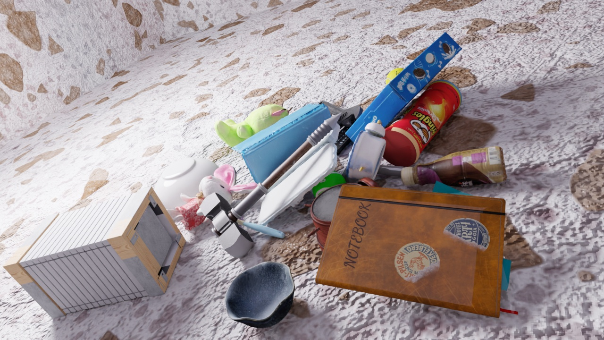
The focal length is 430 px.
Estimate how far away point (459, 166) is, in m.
0.70
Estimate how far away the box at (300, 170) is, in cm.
85.4
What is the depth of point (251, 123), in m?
1.09
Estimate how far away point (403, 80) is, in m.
0.90
